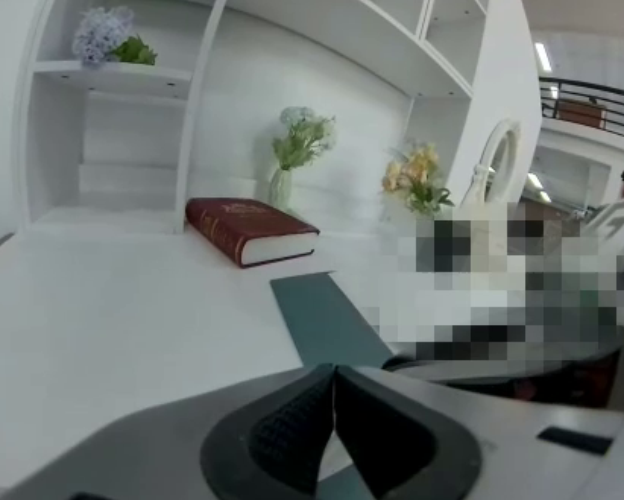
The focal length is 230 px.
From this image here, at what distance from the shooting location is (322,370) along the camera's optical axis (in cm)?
9.7

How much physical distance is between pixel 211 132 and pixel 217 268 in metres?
0.410

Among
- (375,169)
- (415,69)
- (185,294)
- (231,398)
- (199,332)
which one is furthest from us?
(375,169)

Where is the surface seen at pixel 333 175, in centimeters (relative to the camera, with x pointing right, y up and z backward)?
(6.8, 24.8, -73.9)

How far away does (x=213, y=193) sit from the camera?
58.1 cm

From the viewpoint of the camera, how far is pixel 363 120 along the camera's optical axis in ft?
2.288

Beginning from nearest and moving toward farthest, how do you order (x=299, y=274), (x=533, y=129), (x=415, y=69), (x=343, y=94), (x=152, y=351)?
(x=152, y=351) → (x=299, y=274) → (x=415, y=69) → (x=343, y=94) → (x=533, y=129)

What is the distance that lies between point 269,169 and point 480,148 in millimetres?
1241

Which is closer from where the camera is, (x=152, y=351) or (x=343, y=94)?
(x=152, y=351)

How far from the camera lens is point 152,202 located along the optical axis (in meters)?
0.459

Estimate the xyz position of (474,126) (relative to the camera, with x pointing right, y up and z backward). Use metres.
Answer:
(0.854, 0.667, -0.964)

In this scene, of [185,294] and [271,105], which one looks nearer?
[185,294]

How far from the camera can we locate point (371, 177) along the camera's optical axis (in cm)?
81.1

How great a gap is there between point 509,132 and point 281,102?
1.633 metres

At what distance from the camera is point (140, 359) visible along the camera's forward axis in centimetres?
15.5

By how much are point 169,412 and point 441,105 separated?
927mm

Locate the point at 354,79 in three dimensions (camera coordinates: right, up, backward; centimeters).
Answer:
(12.5, 53.9, -61.9)

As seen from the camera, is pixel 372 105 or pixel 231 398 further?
pixel 372 105

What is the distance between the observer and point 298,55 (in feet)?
1.713

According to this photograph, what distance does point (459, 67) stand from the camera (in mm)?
543

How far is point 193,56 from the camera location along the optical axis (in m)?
0.417

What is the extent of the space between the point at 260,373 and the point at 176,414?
12.9 cm

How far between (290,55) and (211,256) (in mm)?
573
